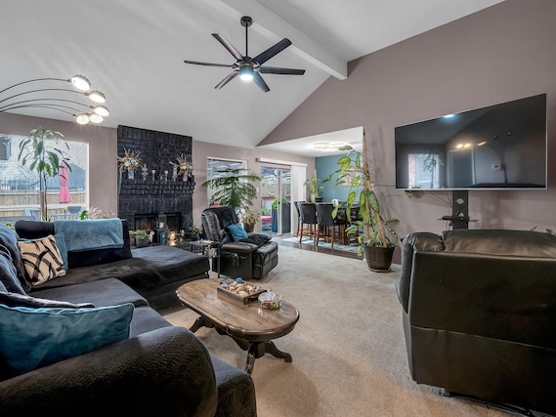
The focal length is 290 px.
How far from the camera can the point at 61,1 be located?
2709mm

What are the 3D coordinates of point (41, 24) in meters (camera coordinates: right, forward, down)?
(-2.46, 2.85, -1.91)

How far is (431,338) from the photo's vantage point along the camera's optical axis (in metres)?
1.60

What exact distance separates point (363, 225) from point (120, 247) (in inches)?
136

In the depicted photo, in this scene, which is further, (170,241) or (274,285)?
(170,241)

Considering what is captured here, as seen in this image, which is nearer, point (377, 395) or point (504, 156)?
point (377, 395)

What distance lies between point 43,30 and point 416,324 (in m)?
4.31

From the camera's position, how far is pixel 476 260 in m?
1.44

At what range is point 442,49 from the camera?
411 cm

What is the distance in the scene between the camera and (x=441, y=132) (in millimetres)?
3833

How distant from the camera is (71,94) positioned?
3.85 m

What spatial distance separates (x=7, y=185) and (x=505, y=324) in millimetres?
5636

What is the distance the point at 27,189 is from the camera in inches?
161

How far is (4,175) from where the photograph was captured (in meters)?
3.90

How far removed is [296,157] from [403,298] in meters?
6.68

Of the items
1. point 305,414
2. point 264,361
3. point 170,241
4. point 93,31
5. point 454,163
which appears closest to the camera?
point 305,414

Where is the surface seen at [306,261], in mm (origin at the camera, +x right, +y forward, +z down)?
(476, 4989, 911)

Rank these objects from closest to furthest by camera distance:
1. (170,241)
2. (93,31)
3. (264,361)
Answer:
(264,361) → (93,31) → (170,241)

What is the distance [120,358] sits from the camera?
2.64ft

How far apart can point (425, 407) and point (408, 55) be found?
178 inches

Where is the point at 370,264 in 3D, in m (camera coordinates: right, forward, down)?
(1.39, 4.43, 0.84)

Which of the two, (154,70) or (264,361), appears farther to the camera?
(154,70)

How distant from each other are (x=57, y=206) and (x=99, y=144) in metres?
1.19
